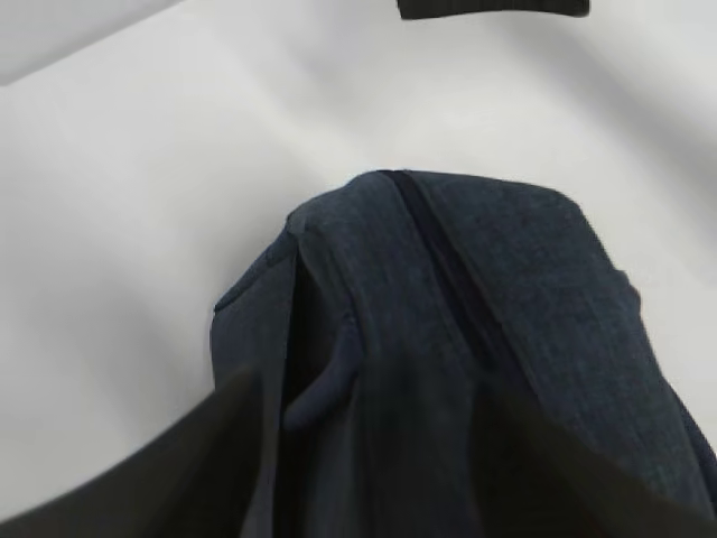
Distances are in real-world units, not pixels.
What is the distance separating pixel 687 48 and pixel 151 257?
1.535 feet

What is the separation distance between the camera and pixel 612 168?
1.391ft

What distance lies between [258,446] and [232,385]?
16 millimetres

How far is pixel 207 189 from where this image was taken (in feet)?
1.227

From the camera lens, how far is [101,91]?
0.389m

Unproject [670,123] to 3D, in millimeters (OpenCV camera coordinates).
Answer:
(251, -102, 447)

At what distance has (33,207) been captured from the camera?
35.3 centimetres

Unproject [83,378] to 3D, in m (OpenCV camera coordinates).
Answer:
(-0.159, 0.074, 0.322)

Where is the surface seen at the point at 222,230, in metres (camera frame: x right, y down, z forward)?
(-0.090, -0.014, 0.365)

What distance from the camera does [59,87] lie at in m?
0.385

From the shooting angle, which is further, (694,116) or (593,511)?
(694,116)

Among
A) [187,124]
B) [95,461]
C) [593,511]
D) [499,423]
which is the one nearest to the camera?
[593,511]

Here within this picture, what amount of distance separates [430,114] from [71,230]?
0.860 ft

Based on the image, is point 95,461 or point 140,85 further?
point 140,85

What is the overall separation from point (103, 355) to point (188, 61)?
217 millimetres

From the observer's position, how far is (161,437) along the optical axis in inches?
3.41

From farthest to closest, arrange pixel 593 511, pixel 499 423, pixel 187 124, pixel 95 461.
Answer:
pixel 187 124 → pixel 95 461 → pixel 499 423 → pixel 593 511

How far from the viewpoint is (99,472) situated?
0.307m

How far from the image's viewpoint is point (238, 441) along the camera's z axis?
9.6 centimetres

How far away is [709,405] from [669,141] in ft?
0.663

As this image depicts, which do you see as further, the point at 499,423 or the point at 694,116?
the point at 694,116

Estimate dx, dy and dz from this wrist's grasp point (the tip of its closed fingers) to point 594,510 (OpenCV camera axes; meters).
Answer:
(0.027, -0.003, -0.051)

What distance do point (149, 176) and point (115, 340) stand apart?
0.111 metres

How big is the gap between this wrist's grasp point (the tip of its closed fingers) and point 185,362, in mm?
240

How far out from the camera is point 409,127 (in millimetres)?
412

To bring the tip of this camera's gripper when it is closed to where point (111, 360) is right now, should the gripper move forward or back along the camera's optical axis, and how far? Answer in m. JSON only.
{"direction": "forward", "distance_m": 0.208}

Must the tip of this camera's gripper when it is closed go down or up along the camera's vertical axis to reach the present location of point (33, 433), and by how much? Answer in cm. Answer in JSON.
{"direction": "down", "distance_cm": 6.6}
